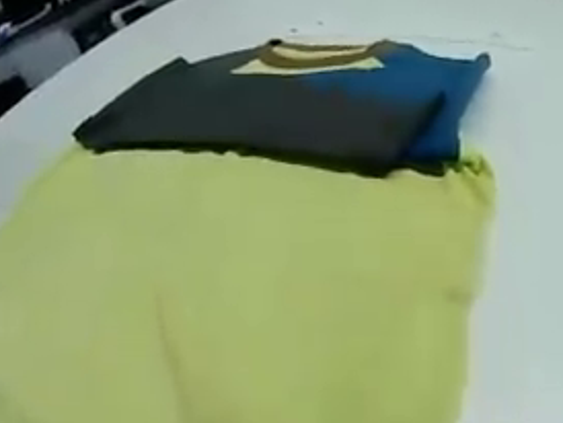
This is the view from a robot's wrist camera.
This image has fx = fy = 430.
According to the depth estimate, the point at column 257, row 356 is 169 mm from the camera.
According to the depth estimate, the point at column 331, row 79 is 349 mm from the camera.
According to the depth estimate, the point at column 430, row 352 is 152 mm from the camera.
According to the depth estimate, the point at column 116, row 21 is 2015 mm from the camera.
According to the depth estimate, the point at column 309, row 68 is 380 mm from the camera.
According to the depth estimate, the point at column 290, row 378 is 158 mm from the camera.
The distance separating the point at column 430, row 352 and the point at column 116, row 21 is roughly 2342 mm.
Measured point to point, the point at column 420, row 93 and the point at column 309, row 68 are 117 mm apart.
